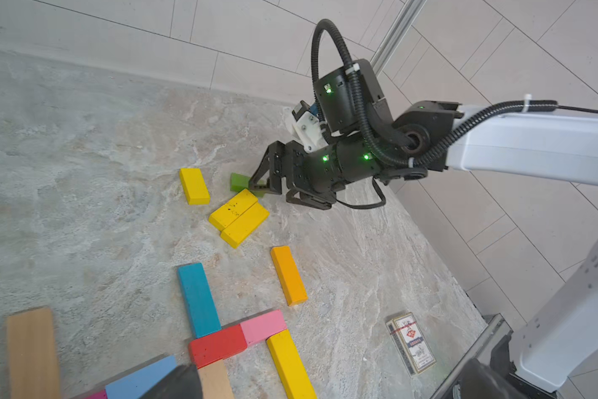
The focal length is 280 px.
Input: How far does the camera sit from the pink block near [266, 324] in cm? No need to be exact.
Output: ~38 centimetres
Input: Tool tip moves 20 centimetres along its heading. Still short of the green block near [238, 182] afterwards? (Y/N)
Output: Y
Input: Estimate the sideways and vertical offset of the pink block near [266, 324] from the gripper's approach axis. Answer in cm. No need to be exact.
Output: 9 centimetres left and 21 centimetres down
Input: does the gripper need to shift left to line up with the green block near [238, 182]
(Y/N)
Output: Y
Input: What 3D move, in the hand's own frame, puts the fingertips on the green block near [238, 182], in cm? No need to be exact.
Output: 17 centimetres left, 9 centimetres down and 41 centimetres forward
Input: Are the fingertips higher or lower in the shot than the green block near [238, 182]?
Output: lower
